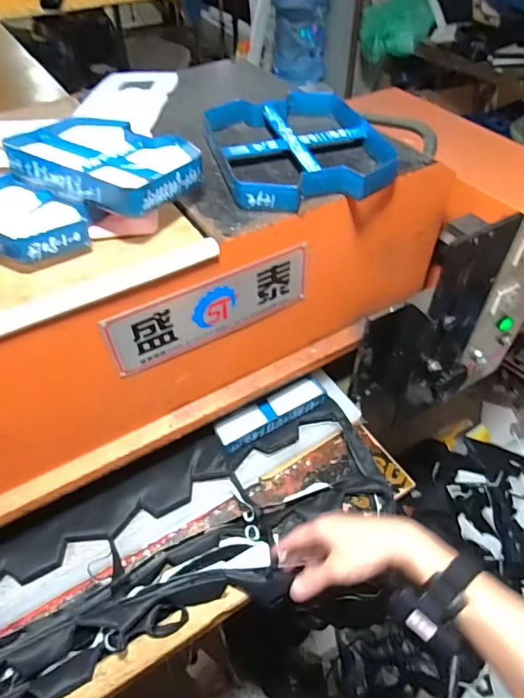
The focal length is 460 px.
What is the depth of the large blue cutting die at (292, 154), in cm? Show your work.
Endpoints: (218, 166), (387, 138)
Actual span: about 24.0 cm
Apparent span = sqrt((387 - 218)^2 + (166 - 138)^2) = 171 px
Depth = focal length * actual span / apparent span = 460 * 24.0 / 171 = 64.6 cm
